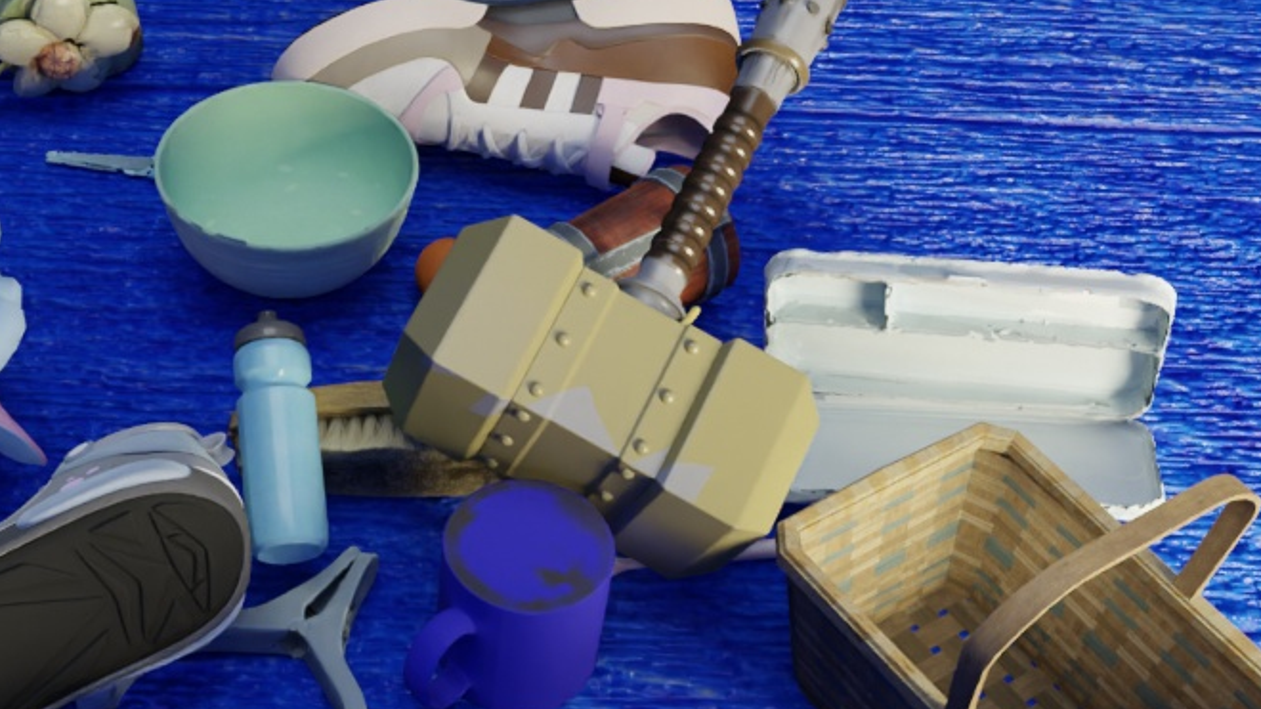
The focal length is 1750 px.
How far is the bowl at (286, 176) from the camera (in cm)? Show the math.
Opposite edges: (152, 175), (419, 175)
Physical size ≈ 15.6 cm
Size in the image = 419 - 152 = 267 px
Distance = focal length * physical size / size in the image = 1750 * 15.6 / 267 = 102.2 cm
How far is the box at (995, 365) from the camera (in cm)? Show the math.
Opposite edges: (766, 352), (1161, 367)
Physical size ≈ 20.4 cm
Size in the image = sqrt((1161 - 766)^2 + (367 - 352)^2) = 395 px
Distance = focal length * physical size / size in the image = 1750 * 20.4 / 395 = 90.4 cm
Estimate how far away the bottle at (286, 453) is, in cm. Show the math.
Opposite edges: (265, 310), (294, 565)
Physical size ≈ 12.8 cm
Size in the image = sqrt((294 - 265)^2 + (565 - 310)^2) = 257 px
Distance = focal length * physical size / size in the image = 1750 * 12.8 / 257 = 87.2 cm
